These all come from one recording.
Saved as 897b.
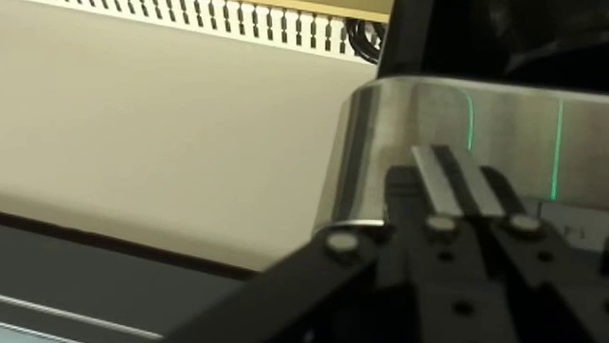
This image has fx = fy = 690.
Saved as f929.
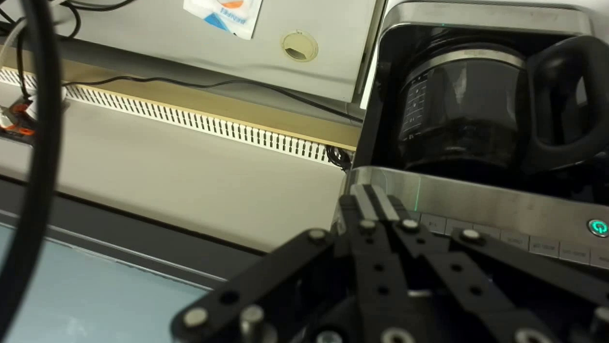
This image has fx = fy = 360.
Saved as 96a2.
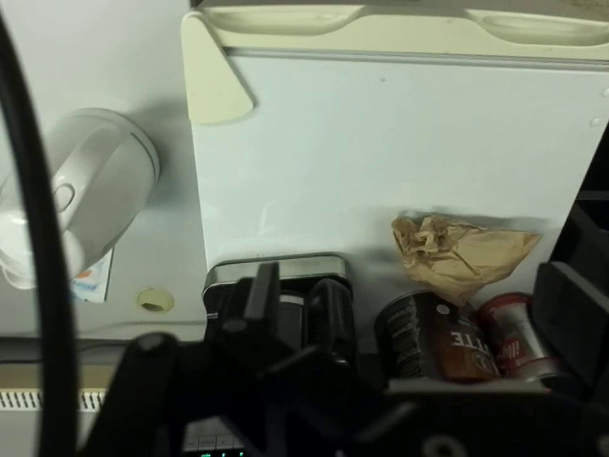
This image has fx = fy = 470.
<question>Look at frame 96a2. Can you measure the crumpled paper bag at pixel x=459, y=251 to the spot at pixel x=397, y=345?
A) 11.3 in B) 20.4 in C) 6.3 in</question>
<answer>C</answer>
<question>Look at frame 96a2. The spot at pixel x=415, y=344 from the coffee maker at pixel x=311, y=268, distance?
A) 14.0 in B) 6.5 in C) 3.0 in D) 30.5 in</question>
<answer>B</answer>
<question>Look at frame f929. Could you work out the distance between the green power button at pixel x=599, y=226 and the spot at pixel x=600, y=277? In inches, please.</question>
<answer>1.2 in</answer>
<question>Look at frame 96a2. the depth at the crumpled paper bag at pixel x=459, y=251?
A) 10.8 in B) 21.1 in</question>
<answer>B</answer>
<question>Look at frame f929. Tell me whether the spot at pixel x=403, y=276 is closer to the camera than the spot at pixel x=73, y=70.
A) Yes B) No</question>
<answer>A</answer>
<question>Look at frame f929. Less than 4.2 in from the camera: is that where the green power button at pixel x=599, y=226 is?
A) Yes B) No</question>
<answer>B</answer>
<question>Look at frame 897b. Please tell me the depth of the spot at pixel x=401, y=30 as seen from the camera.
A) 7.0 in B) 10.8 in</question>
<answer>B</answer>
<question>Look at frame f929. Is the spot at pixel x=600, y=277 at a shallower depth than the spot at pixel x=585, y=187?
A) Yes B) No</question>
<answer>A</answer>
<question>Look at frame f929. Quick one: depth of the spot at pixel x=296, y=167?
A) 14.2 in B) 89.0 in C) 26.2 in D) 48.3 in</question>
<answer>C</answer>
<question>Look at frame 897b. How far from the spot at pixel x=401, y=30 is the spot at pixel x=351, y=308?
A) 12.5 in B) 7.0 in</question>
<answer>B</answer>
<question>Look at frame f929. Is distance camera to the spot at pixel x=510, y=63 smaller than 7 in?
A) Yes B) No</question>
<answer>B</answer>
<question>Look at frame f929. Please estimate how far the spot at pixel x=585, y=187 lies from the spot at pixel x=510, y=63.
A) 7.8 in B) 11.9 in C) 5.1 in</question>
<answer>C</answer>
